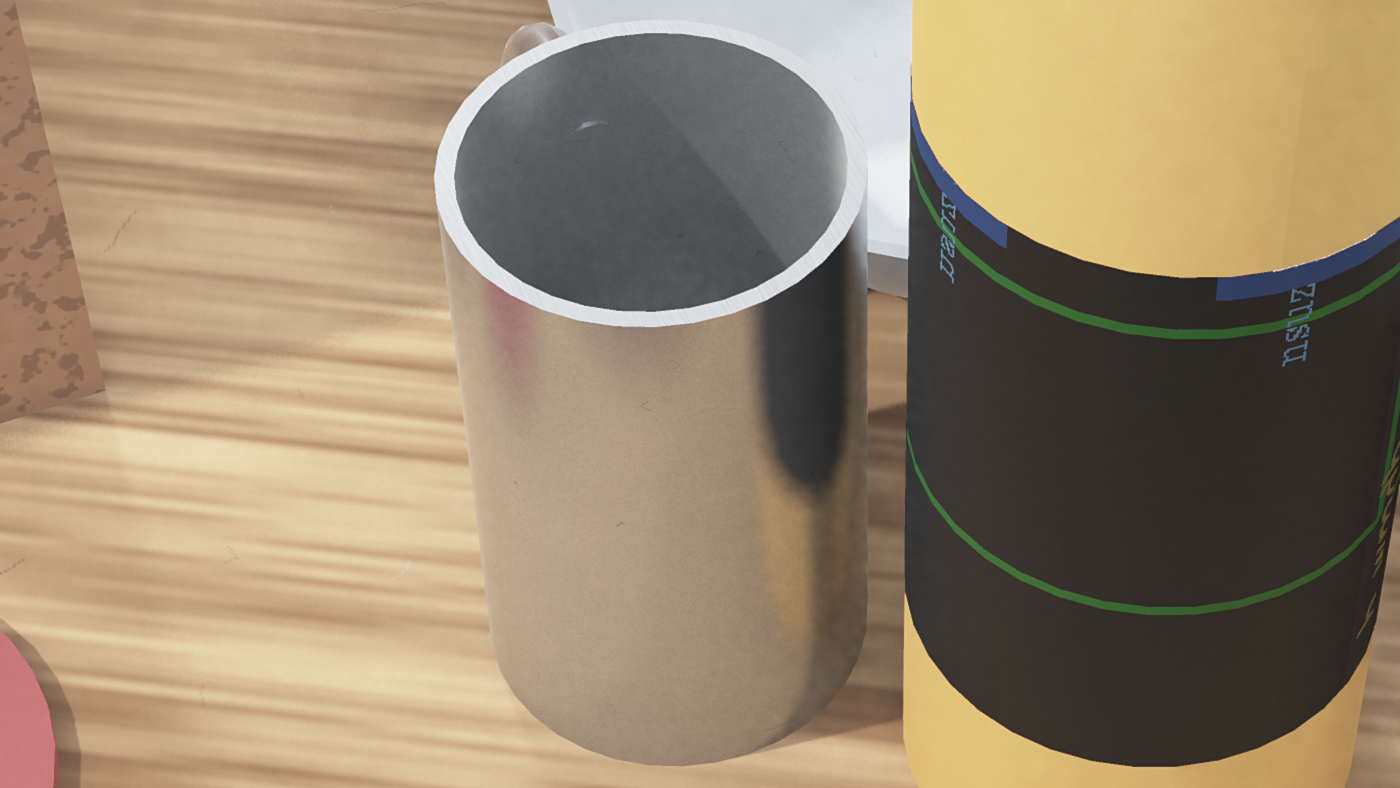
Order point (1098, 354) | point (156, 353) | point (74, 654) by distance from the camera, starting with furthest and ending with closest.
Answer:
point (156, 353)
point (74, 654)
point (1098, 354)

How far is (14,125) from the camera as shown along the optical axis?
2.041 ft

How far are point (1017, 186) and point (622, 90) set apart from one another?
11.8 cm

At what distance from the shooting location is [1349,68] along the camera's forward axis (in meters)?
0.456

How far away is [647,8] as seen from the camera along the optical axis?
2.322 ft

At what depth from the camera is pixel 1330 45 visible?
45.4 cm

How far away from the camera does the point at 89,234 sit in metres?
0.703

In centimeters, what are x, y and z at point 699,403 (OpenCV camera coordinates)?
(0.0, 0.1, 54.7)

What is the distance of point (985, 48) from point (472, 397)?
13.4 centimetres

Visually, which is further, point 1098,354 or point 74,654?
point 74,654

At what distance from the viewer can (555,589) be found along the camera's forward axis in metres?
0.588

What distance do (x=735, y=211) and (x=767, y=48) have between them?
3.8 centimetres

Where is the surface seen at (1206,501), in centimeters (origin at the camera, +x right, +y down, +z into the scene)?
(7.2, 1.5, 51.5)

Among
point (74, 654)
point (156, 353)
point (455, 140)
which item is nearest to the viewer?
point (455, 140)

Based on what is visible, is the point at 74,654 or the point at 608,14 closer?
the point at 74,654

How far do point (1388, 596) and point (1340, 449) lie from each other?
0.404 feet

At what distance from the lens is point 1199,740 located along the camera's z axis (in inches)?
21.97

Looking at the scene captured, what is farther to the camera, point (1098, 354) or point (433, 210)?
point (433, 210)

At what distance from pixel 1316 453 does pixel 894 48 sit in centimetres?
22.9

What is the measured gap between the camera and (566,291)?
0.612 metres

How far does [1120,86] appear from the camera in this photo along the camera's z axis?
1.502 feet

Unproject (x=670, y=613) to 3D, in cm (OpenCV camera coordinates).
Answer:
(-0.5, 3.5, 58.4)
